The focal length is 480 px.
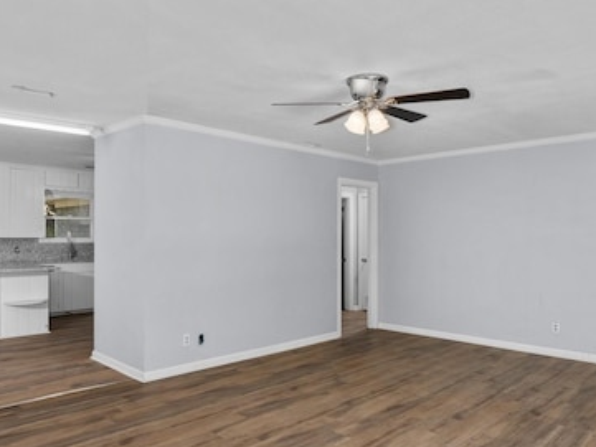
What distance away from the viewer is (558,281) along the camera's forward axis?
561 cm

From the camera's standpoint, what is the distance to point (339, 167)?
6.39 metres

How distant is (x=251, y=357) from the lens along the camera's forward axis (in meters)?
5.15

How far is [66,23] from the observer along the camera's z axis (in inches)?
96.6

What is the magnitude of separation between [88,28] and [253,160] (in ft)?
9.34

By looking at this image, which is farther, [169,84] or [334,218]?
[334,218]

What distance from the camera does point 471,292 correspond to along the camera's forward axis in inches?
246

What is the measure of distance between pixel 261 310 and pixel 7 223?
4662 mm

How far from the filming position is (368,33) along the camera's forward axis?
2.68 metres

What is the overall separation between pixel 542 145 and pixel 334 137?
2.39 meters

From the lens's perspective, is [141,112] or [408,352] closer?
[141,112]

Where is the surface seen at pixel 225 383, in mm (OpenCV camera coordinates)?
(-668, 1455, 4256)

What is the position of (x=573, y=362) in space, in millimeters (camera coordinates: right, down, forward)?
(2922, 1496, 5358)

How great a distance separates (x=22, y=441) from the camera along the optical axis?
2.94 meters

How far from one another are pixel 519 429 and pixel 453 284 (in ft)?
10.1

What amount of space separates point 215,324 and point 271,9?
10.8 feet

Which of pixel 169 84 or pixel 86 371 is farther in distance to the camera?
pixel 86 371

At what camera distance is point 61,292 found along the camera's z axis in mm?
7757

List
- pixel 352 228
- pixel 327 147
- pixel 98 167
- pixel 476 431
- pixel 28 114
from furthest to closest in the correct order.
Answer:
pixel 352 228, pixel 327 147, pixel 98 167, pixel 28 114, pixel 476 431

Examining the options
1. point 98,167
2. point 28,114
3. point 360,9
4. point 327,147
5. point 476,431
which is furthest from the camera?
point 327,147

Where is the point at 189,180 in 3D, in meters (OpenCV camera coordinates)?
(-1.08, -0.41, 4.66)

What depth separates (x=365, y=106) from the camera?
3.37 m

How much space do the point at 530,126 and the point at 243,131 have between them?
2865 mm
